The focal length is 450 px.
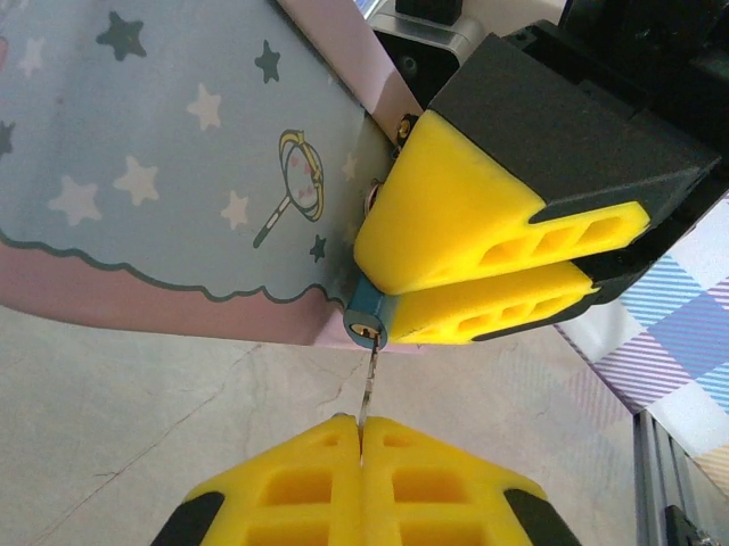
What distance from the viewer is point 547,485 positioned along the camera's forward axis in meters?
0.33

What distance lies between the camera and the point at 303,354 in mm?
259

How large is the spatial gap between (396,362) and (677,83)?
0.800 feet

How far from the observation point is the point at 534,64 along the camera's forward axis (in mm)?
103

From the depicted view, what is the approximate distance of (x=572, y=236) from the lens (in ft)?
0.32

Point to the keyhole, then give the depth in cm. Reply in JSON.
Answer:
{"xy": [362, 330], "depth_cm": 10.9}

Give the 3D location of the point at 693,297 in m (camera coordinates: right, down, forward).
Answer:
(0.452, 0.031, 0.596)

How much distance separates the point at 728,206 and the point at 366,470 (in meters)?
0.70

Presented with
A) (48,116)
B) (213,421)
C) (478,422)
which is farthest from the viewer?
(478,422)

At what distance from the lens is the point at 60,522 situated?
0.452ft

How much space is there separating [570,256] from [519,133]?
1.26 inches

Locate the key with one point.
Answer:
(369,381)

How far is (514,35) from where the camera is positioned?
116mm

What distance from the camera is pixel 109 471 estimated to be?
155 mm

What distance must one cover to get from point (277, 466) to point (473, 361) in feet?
1.13

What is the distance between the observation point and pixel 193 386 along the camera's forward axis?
0.654ft

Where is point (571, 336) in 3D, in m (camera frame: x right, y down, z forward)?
(0.326, 0.094, 0.679)

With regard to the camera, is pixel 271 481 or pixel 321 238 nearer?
pixel 271 481

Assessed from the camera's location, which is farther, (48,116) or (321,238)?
(321,238)
